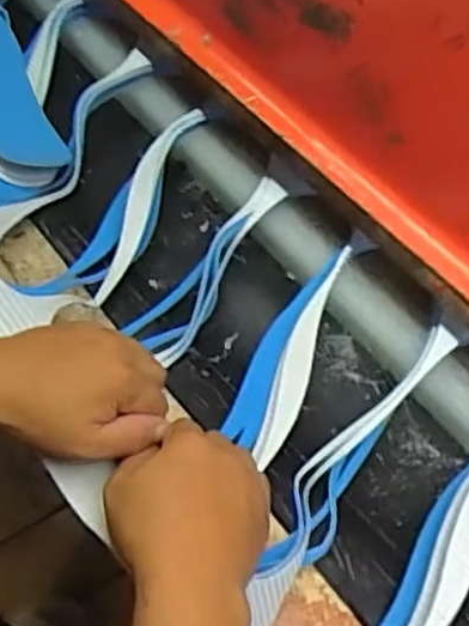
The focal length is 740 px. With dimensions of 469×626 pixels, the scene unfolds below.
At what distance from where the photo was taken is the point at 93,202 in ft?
2.034

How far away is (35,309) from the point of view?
52.0 centimetres

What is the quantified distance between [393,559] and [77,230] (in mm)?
337

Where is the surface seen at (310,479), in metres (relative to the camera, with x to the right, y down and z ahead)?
(0.050, 0.110, 0.508)

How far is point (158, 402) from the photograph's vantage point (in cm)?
46.2

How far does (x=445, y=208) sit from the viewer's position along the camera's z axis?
0.653 meters

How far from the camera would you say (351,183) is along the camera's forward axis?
53.3 cm

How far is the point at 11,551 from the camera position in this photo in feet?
4.145

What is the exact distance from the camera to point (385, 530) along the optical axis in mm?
520

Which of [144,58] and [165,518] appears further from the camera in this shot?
[144,58]

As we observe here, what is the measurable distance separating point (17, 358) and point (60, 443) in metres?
0.056

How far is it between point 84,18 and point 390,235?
35.3cm

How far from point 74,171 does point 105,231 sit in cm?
7.1

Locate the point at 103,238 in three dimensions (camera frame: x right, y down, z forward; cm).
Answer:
(-10.3, -5.9, 57.7)

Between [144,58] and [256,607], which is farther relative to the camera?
[144,58]

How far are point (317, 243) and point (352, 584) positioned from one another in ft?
0.847

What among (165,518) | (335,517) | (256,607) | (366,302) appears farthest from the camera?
(366,302)

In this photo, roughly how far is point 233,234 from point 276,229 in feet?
0.132

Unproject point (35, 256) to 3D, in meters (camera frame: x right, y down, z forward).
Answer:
(-0.158, -0.045, 0.579)

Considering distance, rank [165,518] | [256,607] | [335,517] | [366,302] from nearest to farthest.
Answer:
[165,518], [256,607], [335,517], [366,302]

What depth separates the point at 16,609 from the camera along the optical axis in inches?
48.24

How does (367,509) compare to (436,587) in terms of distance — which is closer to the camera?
(436,587)

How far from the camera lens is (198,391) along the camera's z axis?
1.769 feet
